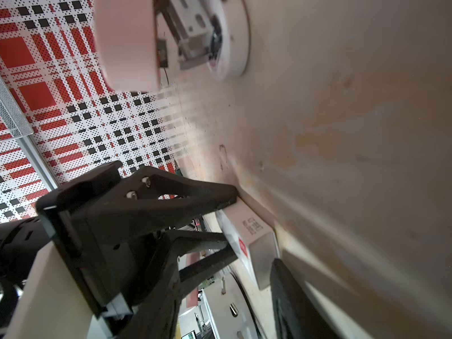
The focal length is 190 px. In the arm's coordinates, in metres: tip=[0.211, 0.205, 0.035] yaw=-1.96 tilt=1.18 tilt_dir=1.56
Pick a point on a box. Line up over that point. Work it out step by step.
Box: at (250, 236)
Going straight down, the gripper lands at: (246, 260)
Offset right in the picture ≈ -0.006 m (measured in the arm's xy plane; from this camera angle, the point appears right of the landing spot)
Offset up in the picture ≈ 0.014 m
Picture right, in the arm's axes = (cos(yaw), sin(yaw)) = (cos(-1.96), sin(-1.96)) = (-0.379, -0.925)
Picture up, in the arm's axes = (-sin(yaw), cos(yaw)) = (0.925, -0.379)
Move = offset right × picture right + offset up × picture up = -0.006 × (-0.379, -0.925) + 0.014 × (0.925, -0.379) = (0.015, 0.000) m
New position = tip + move = (0.211, 0.205) + (0.015, 0.000) = (0.226, 0.205) m
Length of the move = √(0.015² + 0.000²) = 0.015 m
Lined up before moving (within 0.02 m)? 0.015 < 0.02, so yes
